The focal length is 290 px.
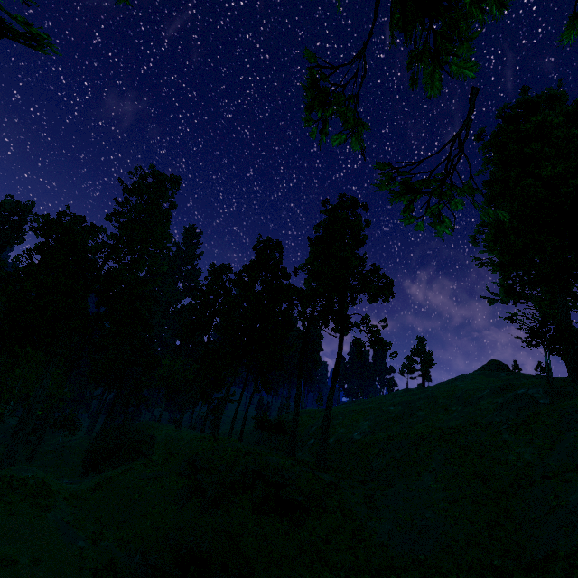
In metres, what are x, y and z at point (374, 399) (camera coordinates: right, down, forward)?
(18.24, 23.65, 61.78)

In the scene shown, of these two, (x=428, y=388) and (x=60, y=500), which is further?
(x=428, y=388)

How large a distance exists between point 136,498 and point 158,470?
3.34 metres

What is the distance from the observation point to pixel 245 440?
171 ft

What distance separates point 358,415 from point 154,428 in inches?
1271

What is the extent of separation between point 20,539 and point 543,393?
4804cm

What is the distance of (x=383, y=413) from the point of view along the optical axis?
44000 mm

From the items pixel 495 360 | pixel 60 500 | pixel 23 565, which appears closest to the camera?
pixel 23 565

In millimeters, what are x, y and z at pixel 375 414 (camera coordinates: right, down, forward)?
(13178, 19249, 44156)

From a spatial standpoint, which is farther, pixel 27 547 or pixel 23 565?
pixel 27 547

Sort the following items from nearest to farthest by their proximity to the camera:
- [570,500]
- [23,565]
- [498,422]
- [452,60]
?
[452,60] → [570,500] → [23,565] → [498,422]

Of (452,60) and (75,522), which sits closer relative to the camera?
(452,60)

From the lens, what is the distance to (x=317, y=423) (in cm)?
4728

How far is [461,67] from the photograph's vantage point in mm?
2332

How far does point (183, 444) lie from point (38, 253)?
42.6 m

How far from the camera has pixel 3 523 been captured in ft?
67.1

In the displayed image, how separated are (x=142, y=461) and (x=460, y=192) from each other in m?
39.3

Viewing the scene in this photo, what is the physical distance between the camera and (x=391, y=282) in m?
38.3

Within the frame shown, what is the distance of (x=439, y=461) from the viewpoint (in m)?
25.4

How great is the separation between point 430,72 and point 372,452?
36.9 meters

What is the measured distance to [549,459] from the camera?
72.8ft

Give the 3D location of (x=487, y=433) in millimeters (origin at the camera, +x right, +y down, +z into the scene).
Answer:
(19549, 14295, 28500)

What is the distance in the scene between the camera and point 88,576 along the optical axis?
722 inches
